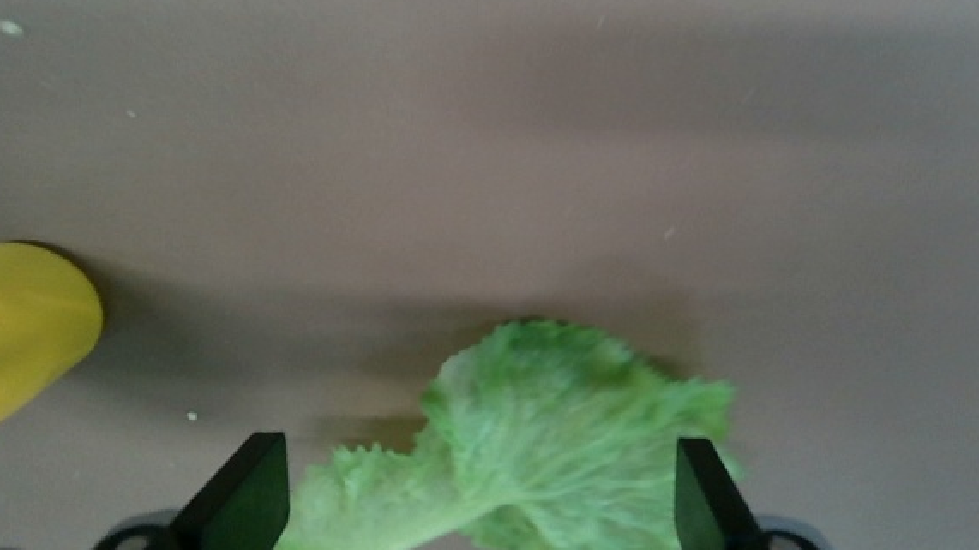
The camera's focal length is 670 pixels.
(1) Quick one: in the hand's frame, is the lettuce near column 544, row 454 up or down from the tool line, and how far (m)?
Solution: The up/down move of the end effector in its own frame that lines it up with the lettuce near column 544, row 454 is 0.027 m down.
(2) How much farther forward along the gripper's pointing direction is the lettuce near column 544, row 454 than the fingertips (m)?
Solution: Roughly 0.052 m.
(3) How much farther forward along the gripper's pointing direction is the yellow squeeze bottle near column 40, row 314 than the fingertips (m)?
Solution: Roughly 0.031 m.
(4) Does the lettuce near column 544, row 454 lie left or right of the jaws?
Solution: Right, judging by the image.
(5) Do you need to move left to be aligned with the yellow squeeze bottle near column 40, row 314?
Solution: yes
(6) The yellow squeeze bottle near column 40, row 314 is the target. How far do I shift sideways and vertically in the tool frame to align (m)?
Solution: The gripper should go 0.131 m left and 0.026 m up.
